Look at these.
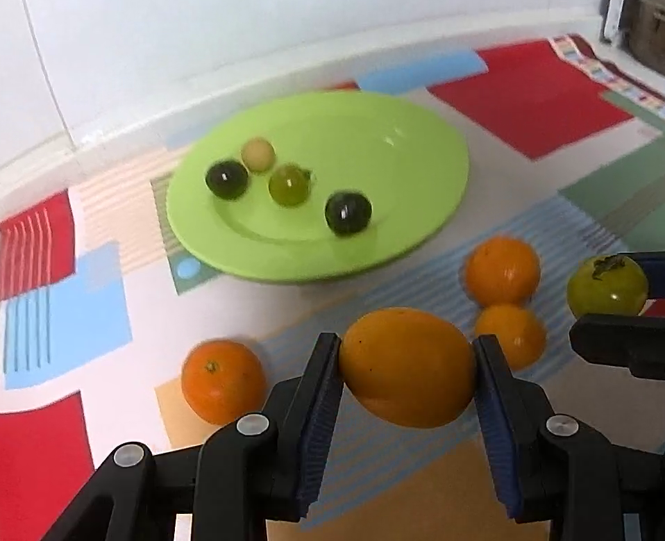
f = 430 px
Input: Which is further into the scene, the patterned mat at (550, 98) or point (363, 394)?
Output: The patterned mat at (550, 98)
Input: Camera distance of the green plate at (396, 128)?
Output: 31.7 cm
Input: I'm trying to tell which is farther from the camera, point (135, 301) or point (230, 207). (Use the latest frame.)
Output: Point (230, 207)
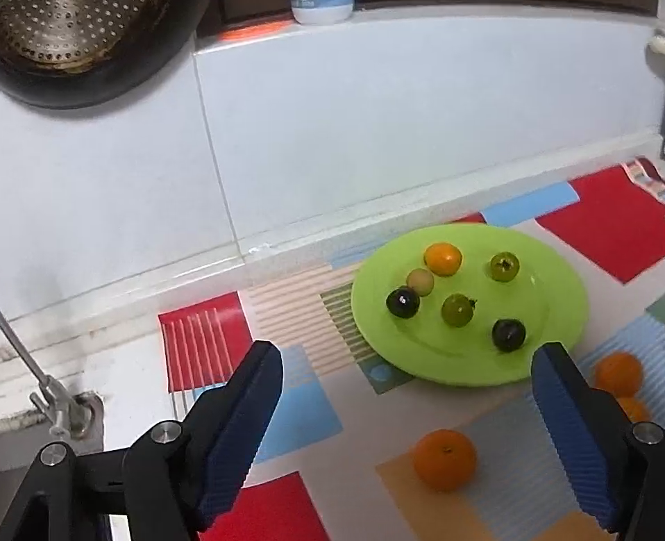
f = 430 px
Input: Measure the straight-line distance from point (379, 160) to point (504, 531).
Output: 34.1 cm
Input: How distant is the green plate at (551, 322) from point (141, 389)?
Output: 36.2 cm
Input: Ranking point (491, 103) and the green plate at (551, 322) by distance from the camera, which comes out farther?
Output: Point (491, 103)
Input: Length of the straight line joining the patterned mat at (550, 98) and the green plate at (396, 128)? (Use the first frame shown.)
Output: 18.1 cm
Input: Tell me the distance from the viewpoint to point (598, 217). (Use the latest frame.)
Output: 44.8 cm
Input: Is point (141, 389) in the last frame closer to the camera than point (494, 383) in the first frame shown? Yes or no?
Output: No
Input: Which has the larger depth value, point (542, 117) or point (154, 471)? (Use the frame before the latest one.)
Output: Point (542, 117)
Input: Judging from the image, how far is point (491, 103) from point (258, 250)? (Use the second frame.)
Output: 29.2 cm
